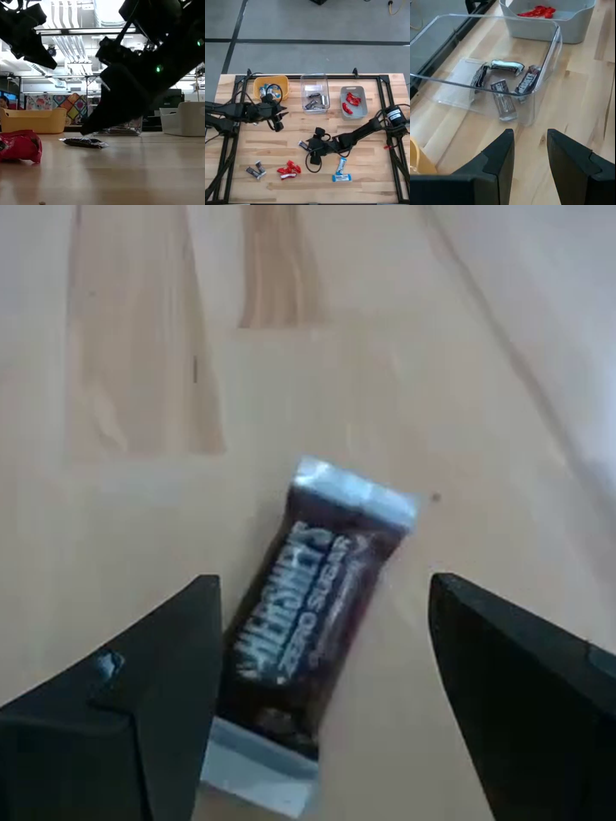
how far up or down should you move the gripper, in its own frame, to line up on the dark brown silver-ended wrapped candy at (305, 615)? Report lengths in inches. Just the number. Use signs: + is down.
=> +0.3
Lateral shift needed to align the end effector with the dark brown silver-ended wrapped candy at (305, 615)? Report lengths in inches. Just the number. Use signs: + is right.
=> -0.3
How far forward, along the gripper's axis, is the dark brown silver-ended wrapped candy at (305, 615) from the tips of the jaws? Report lengths in inches. Just the number.
=> 0.3
